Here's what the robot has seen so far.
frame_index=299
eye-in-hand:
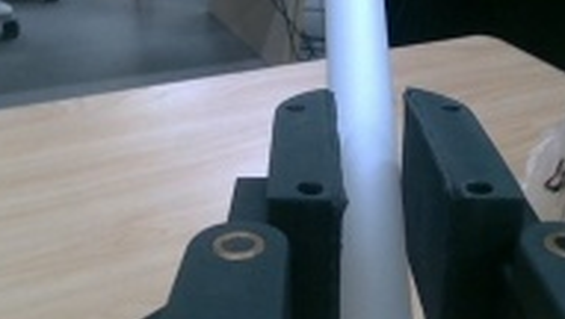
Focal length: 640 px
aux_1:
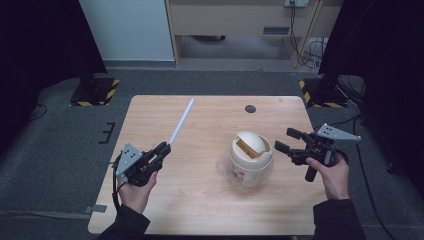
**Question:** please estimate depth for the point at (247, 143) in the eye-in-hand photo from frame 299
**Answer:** I'd estimate 0.500 m.

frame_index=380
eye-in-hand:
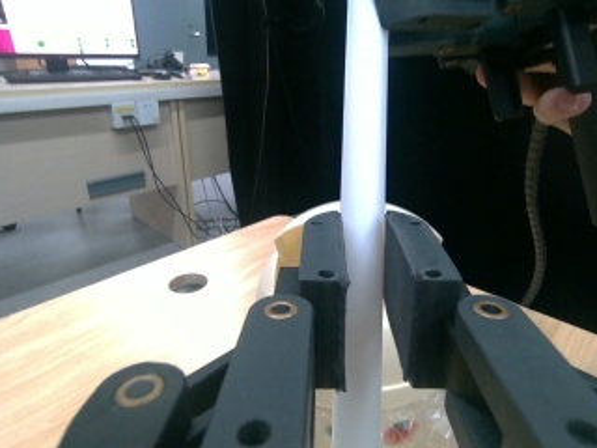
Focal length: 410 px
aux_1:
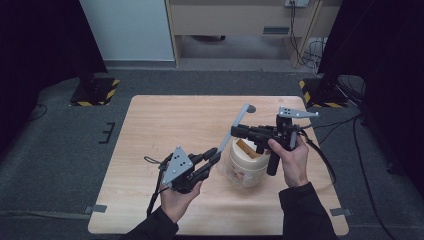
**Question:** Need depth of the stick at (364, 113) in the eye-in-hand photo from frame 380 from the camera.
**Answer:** Somewhere near 0.120 m.

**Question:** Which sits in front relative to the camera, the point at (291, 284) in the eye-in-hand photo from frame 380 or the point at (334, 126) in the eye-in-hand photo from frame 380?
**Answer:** The point at (291, 284) in the eye-in-hand photo from frame 380 is closest.

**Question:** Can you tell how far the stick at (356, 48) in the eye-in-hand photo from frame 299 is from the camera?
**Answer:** It's 0.109 m away.

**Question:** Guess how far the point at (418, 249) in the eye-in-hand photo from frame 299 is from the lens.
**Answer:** 0.088 m from the camera.

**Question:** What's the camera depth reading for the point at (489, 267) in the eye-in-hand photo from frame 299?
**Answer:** Roughly 0.077 m from the viewpoint.

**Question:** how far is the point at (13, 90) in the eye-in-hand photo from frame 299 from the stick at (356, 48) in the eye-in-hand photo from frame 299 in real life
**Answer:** Estimated: 1.727 m.

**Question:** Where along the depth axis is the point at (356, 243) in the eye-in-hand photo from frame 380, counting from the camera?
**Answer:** Estimated at 0.115 m.

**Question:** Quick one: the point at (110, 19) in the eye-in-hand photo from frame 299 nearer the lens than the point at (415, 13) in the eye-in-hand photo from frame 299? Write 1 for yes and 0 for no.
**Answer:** 0

